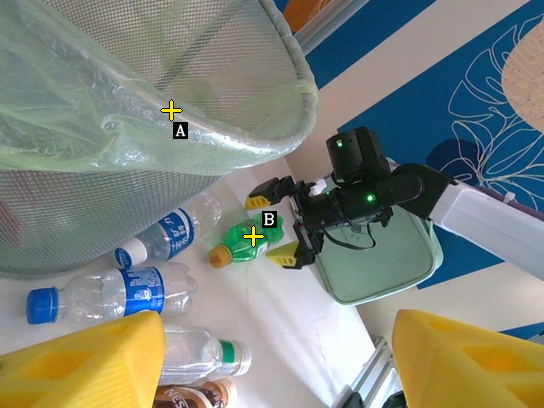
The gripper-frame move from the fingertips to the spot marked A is 0.043 m to the left, 0.047 m up and 0.068 m forward.
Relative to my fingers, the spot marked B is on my left.
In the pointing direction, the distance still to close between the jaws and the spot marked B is 0.360 m.
